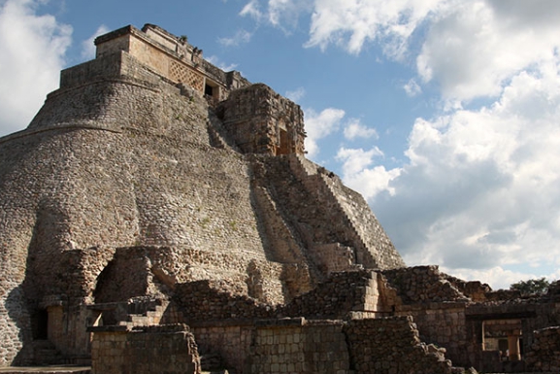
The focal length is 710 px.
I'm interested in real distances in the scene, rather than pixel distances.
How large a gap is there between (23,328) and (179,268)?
4450mm

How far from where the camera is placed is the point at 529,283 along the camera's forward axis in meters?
42.1

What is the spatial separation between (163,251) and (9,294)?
429 cm

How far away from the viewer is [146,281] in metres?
19.8

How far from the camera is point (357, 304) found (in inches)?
613

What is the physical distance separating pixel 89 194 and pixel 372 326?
13.0m

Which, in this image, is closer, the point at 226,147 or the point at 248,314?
the point at 248,314

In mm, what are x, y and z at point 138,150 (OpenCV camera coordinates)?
(-5206, -1356, 26122)

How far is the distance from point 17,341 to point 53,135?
31.0ft

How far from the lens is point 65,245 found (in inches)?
820

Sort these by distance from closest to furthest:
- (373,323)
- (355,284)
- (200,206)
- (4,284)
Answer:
1. (373,323)
2. (355,284)
3. (4,284)
4. (200,206)

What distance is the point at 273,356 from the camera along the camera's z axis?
13.4 metres

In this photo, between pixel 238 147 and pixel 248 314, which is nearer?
pixel 248 314

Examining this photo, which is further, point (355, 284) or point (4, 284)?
point (4, 284)

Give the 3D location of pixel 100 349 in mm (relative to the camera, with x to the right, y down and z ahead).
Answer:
(-3782, 3417, 14969)

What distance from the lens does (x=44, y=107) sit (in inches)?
1271

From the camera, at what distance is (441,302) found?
14.8 meters

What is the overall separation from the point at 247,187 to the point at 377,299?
1254cm

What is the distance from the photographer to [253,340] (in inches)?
539

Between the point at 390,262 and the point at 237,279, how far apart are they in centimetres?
771

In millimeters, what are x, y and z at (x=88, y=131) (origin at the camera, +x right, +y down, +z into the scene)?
(-6954, -2013, 25915)

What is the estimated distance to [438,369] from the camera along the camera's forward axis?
11.8m

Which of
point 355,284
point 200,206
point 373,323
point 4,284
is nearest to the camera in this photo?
point 373,323
